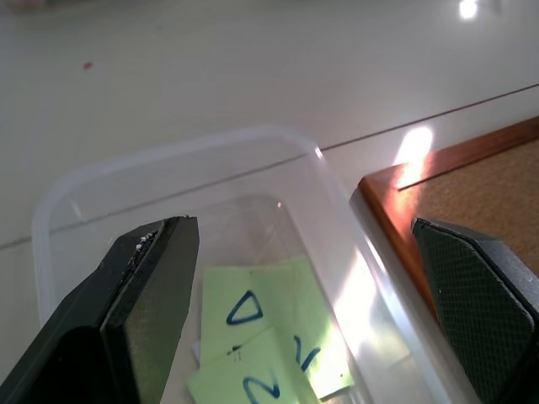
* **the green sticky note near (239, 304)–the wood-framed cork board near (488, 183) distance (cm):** 19.4
